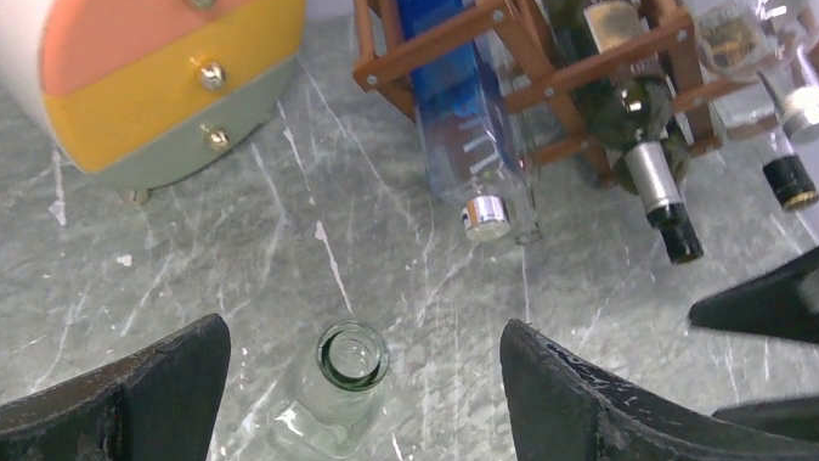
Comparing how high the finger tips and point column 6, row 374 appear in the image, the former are higher.
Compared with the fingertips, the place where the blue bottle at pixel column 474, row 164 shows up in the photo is higher.
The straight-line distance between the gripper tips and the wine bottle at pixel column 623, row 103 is 39.1 centimetres.
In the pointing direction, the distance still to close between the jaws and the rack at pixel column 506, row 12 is 28.5 centimetres.
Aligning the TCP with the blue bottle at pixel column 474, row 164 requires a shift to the right.
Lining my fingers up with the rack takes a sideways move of 8.8 centimetres to the right.
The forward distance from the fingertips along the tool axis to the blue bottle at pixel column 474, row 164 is 21.9 centimetres.
